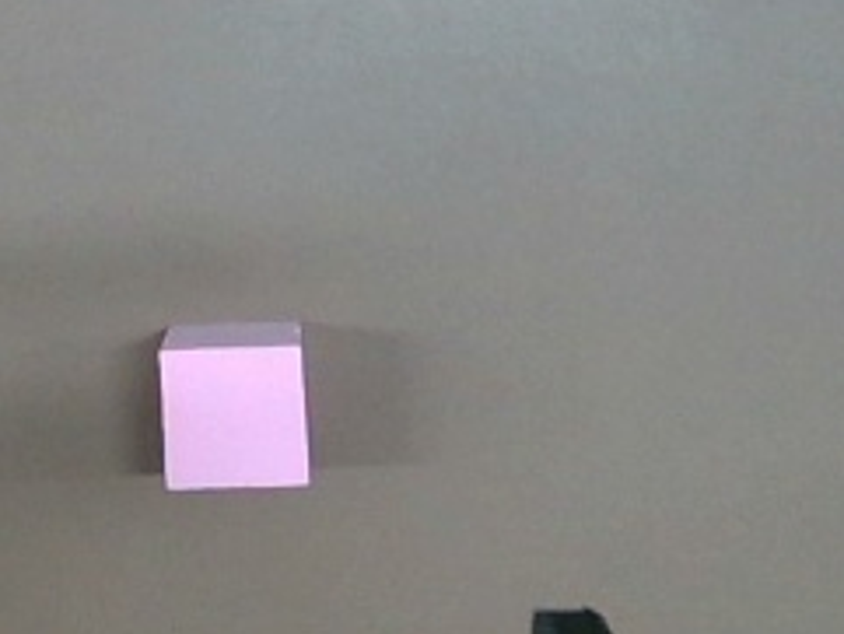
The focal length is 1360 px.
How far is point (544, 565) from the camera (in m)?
0.622
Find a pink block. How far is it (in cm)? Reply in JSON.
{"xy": [236, 415], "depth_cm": 56.4}
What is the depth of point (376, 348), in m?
0.620
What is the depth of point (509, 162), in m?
0.613
